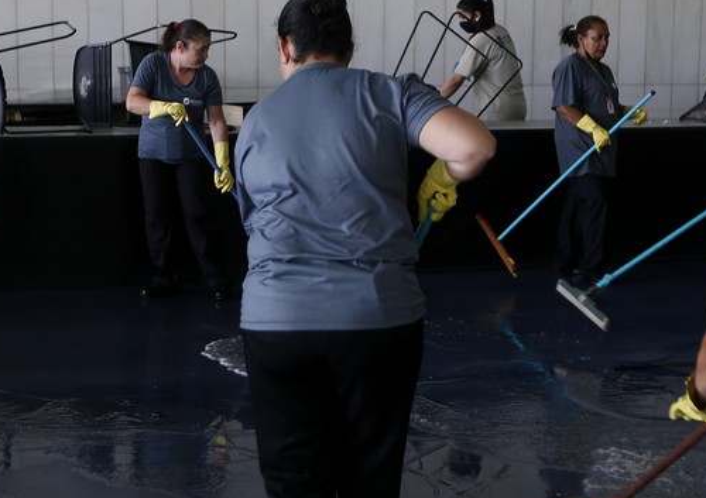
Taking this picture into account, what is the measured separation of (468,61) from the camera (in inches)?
359

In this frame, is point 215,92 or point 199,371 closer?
point 199,371

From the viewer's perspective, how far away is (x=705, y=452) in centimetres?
511

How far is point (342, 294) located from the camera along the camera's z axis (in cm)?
314

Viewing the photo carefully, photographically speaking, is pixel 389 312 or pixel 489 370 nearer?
pixel 389 312

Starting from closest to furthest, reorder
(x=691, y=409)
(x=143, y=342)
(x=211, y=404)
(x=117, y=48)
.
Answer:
(x=691, y=409)
(x=211, y=404)
(x=143, y=342)
(x=117, y=48)

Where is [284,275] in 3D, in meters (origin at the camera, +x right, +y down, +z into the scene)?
(-0.15, 0.06, 3.19)

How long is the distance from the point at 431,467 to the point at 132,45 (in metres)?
4.76

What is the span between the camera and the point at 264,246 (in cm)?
323

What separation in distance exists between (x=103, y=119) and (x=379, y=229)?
5.87 meters

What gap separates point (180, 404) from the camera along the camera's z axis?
5.76 metres

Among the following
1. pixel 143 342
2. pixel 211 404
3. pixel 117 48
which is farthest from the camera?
pixel 117 48

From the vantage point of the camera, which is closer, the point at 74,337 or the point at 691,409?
the point at 691,409

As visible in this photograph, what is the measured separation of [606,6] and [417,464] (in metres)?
7.83

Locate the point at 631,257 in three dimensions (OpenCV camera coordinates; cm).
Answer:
(183, 6, 931)

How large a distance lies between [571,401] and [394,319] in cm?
285

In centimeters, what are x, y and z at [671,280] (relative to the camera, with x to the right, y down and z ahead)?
(198, 19, 879)

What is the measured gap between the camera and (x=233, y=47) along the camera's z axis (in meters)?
11.2

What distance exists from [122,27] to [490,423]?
20.8ft

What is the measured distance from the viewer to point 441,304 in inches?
311

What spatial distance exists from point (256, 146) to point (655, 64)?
953 cm

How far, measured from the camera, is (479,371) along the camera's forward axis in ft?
20.8

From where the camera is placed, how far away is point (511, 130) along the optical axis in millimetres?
8953
